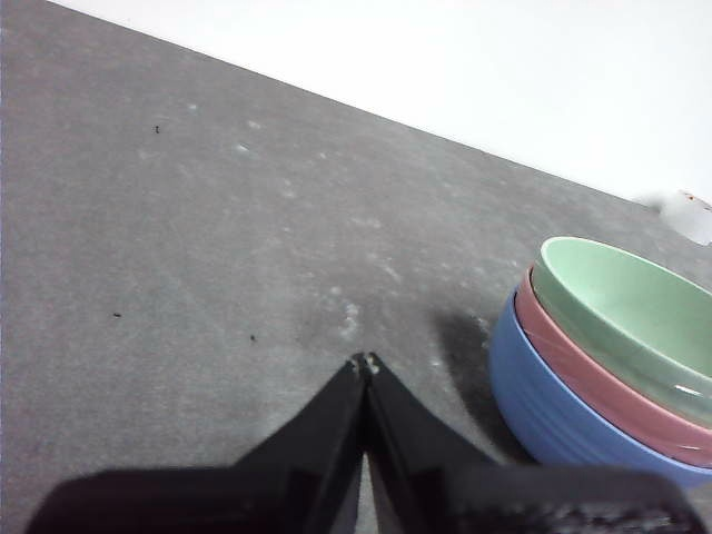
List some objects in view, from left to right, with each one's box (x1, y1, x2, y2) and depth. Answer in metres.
- blue bowl: [490, 295, 712, 486], 0.263 m
- pink bowl: [515, 268, 712, 467], 0.238 m
- green bowl: [532, 237, 712, 427], 0.354 m
- white object: [660, 191, 712, 245], 0.991 m

